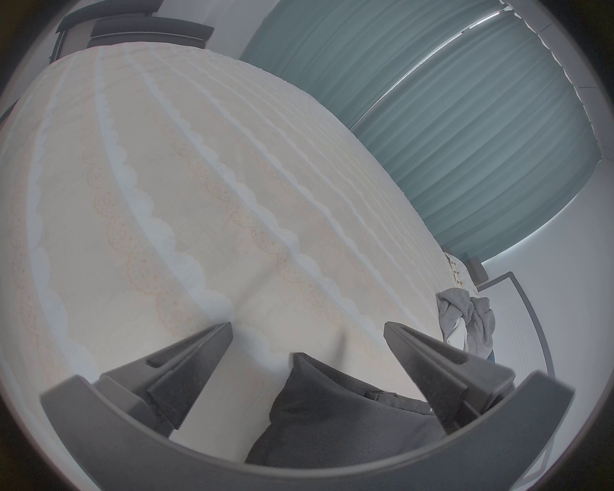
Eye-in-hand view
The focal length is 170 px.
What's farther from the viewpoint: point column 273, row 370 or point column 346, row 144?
Point column 346, row 144
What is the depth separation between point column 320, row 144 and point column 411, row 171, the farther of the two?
Roughly 79.3 cm
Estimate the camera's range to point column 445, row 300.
Roughly 34.5 cm
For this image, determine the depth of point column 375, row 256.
Roughly 23.0 cm
